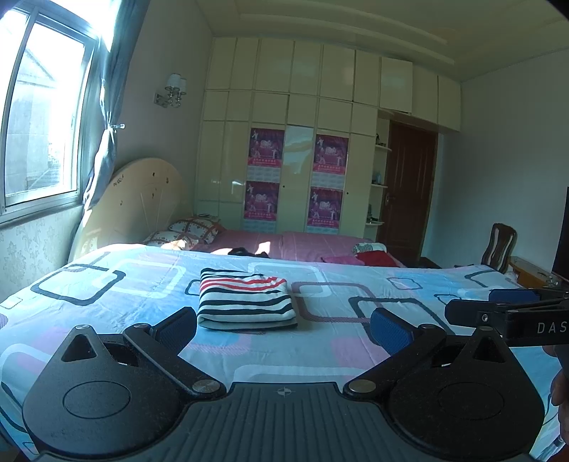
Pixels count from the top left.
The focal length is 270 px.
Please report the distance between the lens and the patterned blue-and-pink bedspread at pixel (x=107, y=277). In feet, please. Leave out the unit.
2.2
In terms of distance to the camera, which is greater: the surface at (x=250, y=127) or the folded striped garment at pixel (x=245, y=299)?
surface at (x=250, y=127)
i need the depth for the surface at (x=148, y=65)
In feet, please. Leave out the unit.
4.5
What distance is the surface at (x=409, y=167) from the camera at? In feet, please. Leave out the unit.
11.2
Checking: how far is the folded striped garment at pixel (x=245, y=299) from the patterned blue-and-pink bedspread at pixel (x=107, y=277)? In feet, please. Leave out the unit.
1.5
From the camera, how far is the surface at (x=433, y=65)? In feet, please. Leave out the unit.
8.0
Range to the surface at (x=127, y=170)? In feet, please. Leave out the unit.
4.6
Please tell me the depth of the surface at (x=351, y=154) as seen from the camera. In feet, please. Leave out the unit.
9.6
